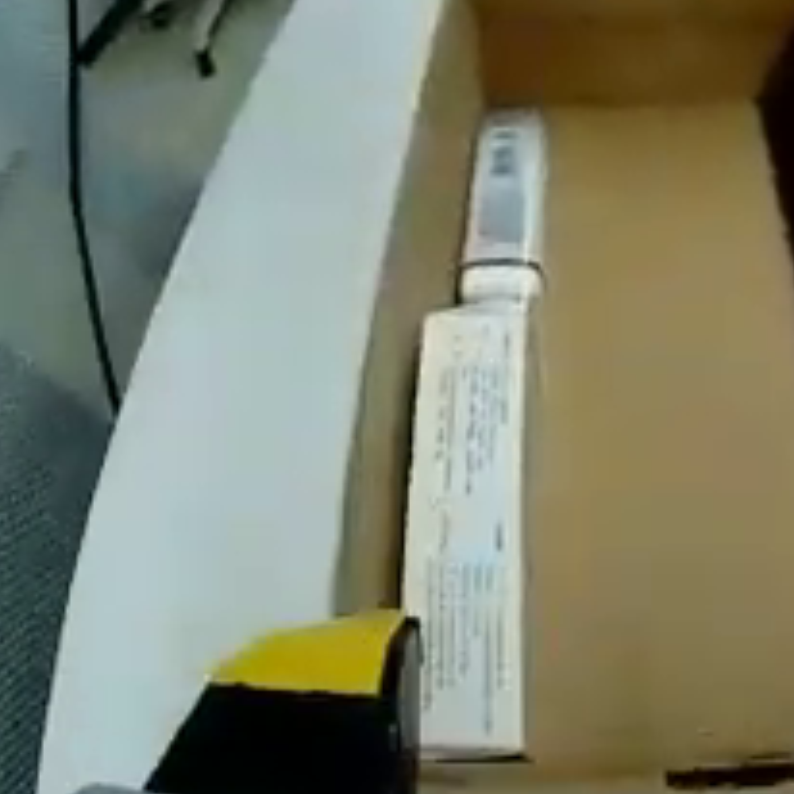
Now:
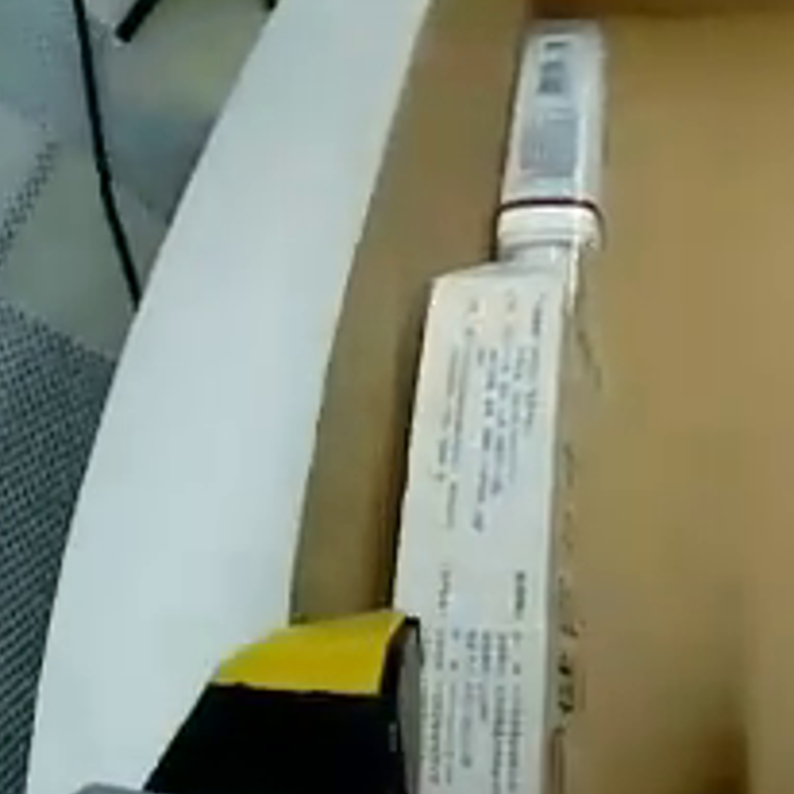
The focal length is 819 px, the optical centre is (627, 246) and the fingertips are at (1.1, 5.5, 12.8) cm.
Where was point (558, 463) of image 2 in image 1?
[523, 451]
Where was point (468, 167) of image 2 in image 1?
[442, 231]
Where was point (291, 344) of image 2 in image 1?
[298, 369]
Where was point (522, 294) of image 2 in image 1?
[493, 328]
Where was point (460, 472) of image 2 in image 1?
[454, 451]
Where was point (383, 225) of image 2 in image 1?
[393, 274]
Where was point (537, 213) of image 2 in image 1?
[493, 271]
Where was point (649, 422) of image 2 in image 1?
[584, 437]
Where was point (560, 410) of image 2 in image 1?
[525, 412]
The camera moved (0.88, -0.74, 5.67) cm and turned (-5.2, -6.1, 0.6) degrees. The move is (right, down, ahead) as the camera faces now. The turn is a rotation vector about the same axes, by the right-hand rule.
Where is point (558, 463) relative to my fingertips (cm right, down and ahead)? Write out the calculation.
Same point in image 1: (523, 451)
Lens distortion: small
With the camera's turn undone = (523, 451) rotated by (5.2, 6.1, -0.6) degrees = (614, 373)
Shift in y = 373 - 463 = -90 px
Pixels from centre = 373 - 246 = 127 px
Depth = (focal length × move down - pixels from centre × move ahead) / shift = (819 × (-0.74) - 127 × 5.67) / (-90) = (-606.06 - 720.09) / (-90) = -1326.15 / (-90) = 14.7 cm
Right of the camera = (x - centre x) × depth / focal length = (558 - 627) × 14.7 / 819 = -1.2 cm
Down from the camera = (y - centre y) × depth / focal length = (463 - 246) × 14.7 / 819 = 3.9 cm
Offset = (right, down, depth) - fingertips = (-1.2, 3.9, 14.7) - (1.1, 5.5, 12.8) = (-2.3, -1.6, 1.9) cm
Between the fingers? no
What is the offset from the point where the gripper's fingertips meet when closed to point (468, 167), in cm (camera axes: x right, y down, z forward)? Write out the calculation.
Same point in image 1: (442, 231)
Lens distortion: small
With the camera's turn undone = (442, 231) rotated by (5.2, 6.1, -0.6) degrees = (531, 159)
Shift in x = 531 - 468 = 63 px
Pixels from centre = 531 - 627 = -96 px
Depth = (focal length × move right - pixels from centre × move ahead) / shift = (819 × 0.88 - (-96) × 5.67) / 63 = (720.72 - (-544.32)) / 63 = 1265.04 / 63 = 20.1 cm
Right of the camera = (x - centre x) × depth / focal length = (468 - 627) × 20.1 / 819 = -3.9 cm
Down from the camera = (y - centre y) × depth / focal length = (167 - 246) × 20.1 / 819 = -1.9 cm
Offset = (right, down, depth) - fingertips = (-3.9, -1.9, 20.1) - (1.1, 5.5, 12.8) = (-5.0, -7.4, 7.3) cm
Between the fingers? no
